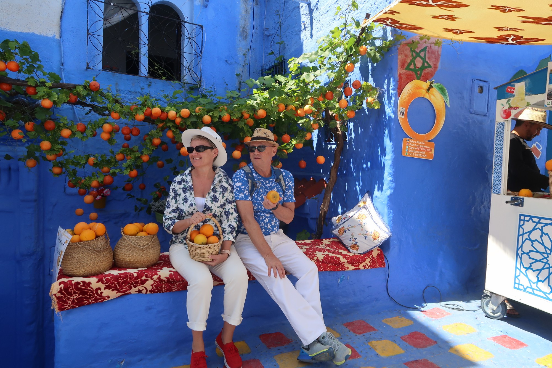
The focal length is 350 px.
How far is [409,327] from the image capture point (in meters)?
3.36

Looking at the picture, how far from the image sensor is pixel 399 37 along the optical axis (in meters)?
3.73

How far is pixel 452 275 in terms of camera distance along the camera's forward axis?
164 inches

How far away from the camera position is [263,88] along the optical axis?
4.37m

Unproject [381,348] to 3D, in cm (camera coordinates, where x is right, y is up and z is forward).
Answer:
(89, -139, 295)

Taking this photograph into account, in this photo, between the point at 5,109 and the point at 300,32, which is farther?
the point at 300,32

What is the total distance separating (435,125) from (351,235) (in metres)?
1.61

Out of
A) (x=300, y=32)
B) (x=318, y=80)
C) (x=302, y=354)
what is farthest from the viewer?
(x=300, y=32)

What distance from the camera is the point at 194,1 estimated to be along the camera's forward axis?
541cm

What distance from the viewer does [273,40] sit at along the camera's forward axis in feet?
20.2

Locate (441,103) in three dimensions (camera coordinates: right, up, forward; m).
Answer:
(1.91, 0.93, 4.03)

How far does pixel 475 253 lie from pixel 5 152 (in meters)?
5.88

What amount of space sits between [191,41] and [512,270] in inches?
204

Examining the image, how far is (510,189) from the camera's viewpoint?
3.99 metres

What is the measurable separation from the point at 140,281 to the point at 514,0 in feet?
11.9

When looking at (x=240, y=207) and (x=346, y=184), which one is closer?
(x=240, y=207)

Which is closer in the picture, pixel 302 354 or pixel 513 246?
pixel 302 354

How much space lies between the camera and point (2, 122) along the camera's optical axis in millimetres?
3621

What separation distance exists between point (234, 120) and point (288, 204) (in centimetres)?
123

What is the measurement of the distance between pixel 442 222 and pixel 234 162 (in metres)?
2.94

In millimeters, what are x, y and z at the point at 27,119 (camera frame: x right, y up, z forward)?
(-2412, 625, 3385)

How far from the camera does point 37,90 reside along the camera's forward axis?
3.14 m

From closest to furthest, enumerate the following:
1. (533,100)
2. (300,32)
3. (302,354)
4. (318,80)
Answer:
(302,354) → (533,100) → (318,80) → (300,32)
